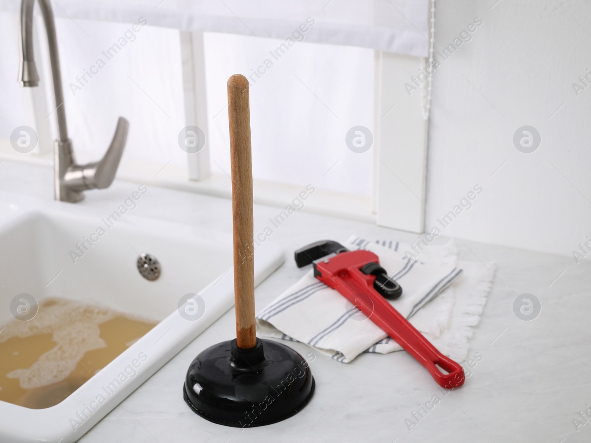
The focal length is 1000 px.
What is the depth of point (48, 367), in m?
1.37
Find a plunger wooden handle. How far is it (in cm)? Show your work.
Location: (241, 207)
Edge pixels: (237, 74), (247, 346)
Span in the image = √((247 − 237)² + (346 − 74)²) = 272 px
True span ≈ 26.9 cm
Depth = focal length × true span ÷ span in the image = 1000 × 26.9 ÷ 272 = 98.9 cm
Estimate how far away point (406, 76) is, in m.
1.38
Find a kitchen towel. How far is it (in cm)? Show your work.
Location: (416, 304)
Edge pixels: (257, 325), (488, 288)
Span in the image = √((488 − 257)² + (325 − 288)²) = 234 px
True span ≈ 28.8 cm
Depth = focal length × true span ÷ span in the image = 1000 × 28.8 ÷ 234 = 123.1 cm
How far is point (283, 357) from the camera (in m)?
1.10
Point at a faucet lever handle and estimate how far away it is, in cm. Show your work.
Location: (111, 156)
Edge pixels: (99, 187), (126, 120)
Span in the image = √((126 − 99)² + (187 − 120)²) = 72 px
True span ≈ 11.2 cm
Depth = focal length × true span ÷ span in the image = 1000 × 11.2 ÷ 72 = 155.6 cm
